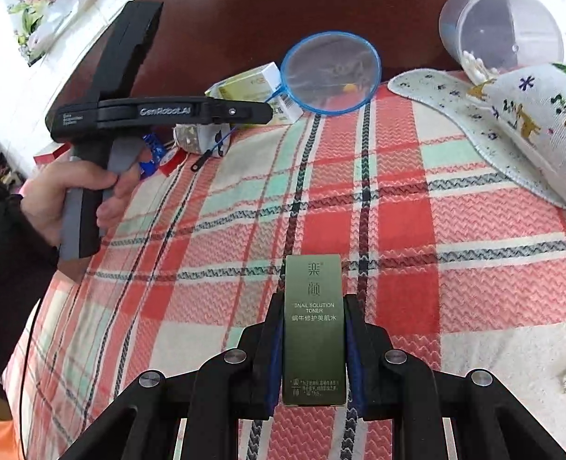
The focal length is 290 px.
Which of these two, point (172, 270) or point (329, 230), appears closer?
point (329, 230)

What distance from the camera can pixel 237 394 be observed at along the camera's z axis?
0.065 m

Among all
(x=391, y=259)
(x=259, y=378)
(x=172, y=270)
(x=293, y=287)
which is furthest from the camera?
(x=172, y=270)

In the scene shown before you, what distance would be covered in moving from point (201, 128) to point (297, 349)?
28.2 centimetres

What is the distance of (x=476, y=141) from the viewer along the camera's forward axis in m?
0.150

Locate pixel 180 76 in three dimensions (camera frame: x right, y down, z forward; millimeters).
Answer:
(-140, -199, 323)

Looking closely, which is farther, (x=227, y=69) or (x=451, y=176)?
(x=227, y=69)

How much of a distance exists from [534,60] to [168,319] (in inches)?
15.64

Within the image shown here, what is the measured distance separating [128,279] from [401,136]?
0.292 meters

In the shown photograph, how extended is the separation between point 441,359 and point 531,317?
47 mm

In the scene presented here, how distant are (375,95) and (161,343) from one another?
11.07 inches

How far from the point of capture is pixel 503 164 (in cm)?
13.0

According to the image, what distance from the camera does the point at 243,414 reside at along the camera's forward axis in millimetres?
62

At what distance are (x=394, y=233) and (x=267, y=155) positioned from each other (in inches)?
5.89

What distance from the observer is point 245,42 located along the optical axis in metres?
0.268

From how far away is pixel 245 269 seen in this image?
191 mm

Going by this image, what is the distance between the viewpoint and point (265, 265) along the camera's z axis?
184mm

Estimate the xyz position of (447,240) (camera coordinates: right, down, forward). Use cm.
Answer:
(8.4, 0.6, 13.1)

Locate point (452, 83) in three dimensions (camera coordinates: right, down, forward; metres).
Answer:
(0.148, -0.133, 0.200)

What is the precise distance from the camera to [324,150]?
0.221 m

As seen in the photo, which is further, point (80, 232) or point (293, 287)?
point (80, 232)

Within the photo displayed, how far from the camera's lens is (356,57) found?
0.230 meters

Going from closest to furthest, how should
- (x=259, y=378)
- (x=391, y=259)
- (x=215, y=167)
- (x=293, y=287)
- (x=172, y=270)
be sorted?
(x=259, y=378) → (x=293, y=287) → (x=391, y=259) → (x=172, y=270) → (x=215, y=167)
